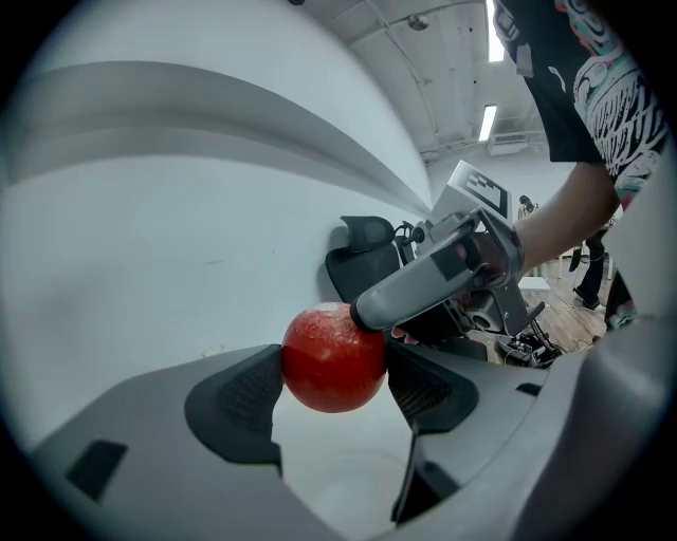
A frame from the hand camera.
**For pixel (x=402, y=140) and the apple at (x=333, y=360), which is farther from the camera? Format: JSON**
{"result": "pixel (x=402, y=140)"}

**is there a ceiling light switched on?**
yes, there are bright lights on up on the ceiling.

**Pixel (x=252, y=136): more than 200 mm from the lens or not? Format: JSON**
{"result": true}

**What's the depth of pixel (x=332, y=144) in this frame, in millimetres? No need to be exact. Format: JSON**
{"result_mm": 609}

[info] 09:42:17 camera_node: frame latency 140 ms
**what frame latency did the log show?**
the log shows a frame latency of 140 ms.

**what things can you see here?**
red ball-like fruit, grippers, office chair, person, ceiling lights

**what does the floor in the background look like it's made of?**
it looks like wood or wood-style planks.

